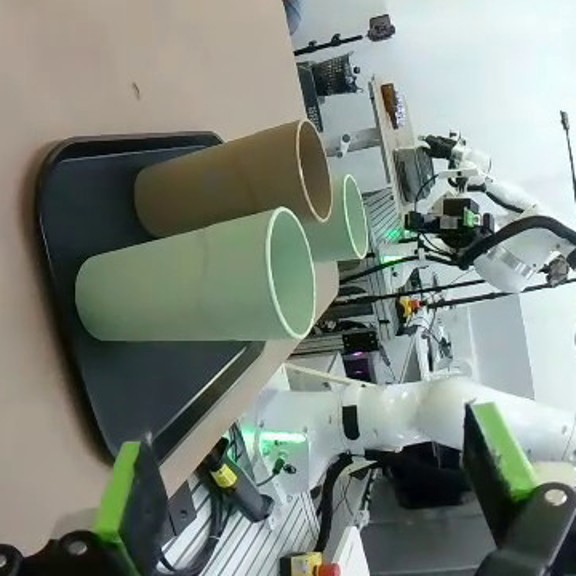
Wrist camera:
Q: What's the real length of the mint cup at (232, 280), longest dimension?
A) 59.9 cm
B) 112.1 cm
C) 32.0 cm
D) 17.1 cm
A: D
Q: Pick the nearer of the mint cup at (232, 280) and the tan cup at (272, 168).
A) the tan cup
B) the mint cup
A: B
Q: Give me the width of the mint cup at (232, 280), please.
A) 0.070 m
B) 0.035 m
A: A
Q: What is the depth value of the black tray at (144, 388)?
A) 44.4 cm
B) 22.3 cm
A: A
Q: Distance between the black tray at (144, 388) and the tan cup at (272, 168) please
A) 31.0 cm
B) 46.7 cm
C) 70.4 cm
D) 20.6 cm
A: D
